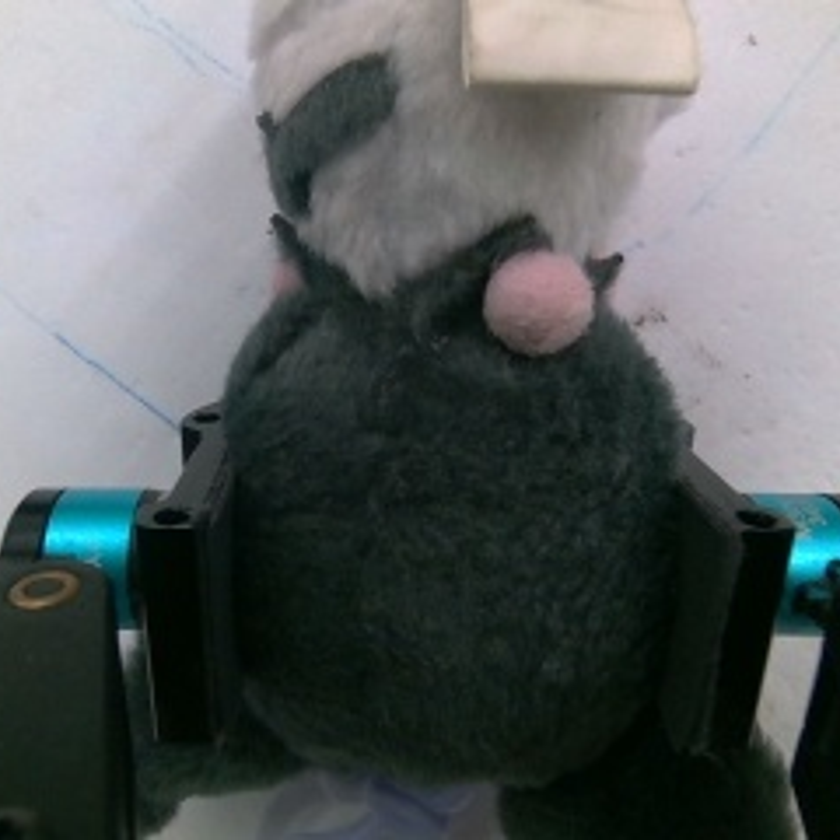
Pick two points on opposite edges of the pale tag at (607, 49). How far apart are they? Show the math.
True size ≈ 2.0 cm
Edges: (463, 49), (698, 49)
Size in the image = 698 - 463 = 235 px
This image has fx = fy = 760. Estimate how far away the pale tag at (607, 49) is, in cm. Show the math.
Distance = focal length × true size / size in the image = 760 × 2.0 / 235 = 6.5 cm
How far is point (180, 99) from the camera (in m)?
0.13
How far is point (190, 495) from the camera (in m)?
0.08
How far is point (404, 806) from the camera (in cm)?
10.9
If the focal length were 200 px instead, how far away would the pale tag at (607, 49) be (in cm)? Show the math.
Distance = focal length × true size / size in the image = 200 × 2.0 / 235 = 1.7 cm
